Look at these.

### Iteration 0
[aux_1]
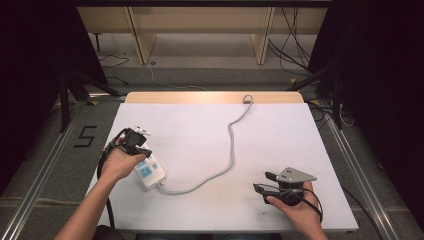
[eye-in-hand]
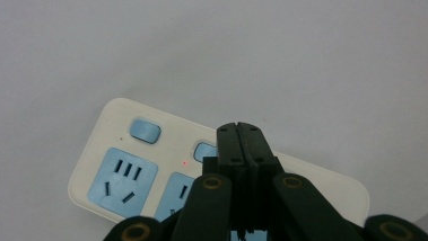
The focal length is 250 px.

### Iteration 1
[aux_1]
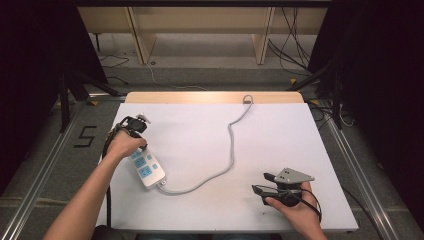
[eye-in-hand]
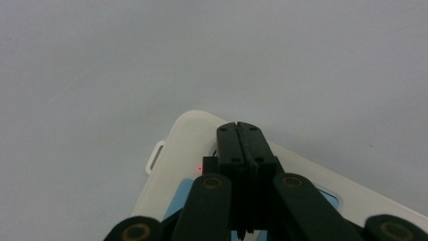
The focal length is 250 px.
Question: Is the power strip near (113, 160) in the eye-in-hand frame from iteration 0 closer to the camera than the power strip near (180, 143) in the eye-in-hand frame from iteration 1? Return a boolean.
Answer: false

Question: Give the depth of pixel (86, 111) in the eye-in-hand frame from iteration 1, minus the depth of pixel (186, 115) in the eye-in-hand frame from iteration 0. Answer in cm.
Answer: -3.2

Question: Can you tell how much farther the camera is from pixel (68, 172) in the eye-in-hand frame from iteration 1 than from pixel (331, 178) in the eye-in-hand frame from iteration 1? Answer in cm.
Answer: 4.0

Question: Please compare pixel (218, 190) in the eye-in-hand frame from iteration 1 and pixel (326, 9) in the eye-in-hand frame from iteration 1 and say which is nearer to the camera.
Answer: pixel (218, 190) in the eye-in-hand frame from iteration 1

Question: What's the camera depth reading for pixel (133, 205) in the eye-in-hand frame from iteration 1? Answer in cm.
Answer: 14.4

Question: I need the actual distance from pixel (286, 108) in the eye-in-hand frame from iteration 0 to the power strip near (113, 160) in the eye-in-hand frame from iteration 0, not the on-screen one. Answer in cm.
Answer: 12.1

